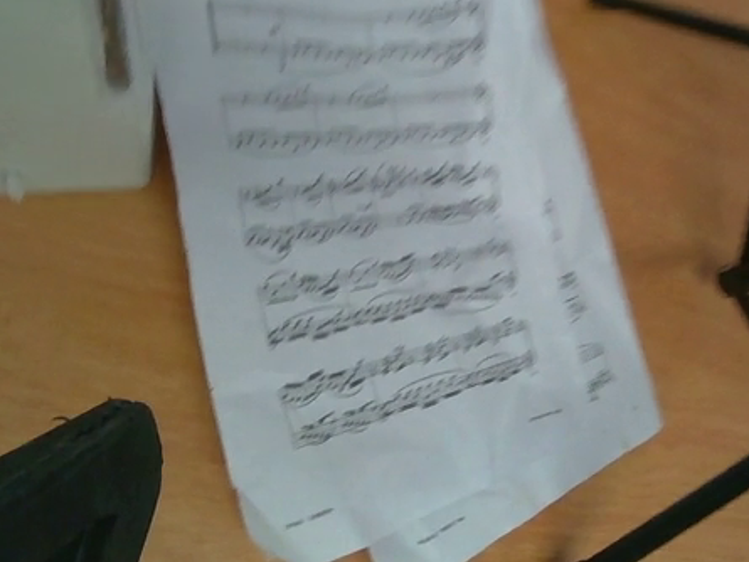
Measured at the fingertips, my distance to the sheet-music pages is 25.4 cm.
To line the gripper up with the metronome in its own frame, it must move 4.2 cm up.
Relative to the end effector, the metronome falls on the left.
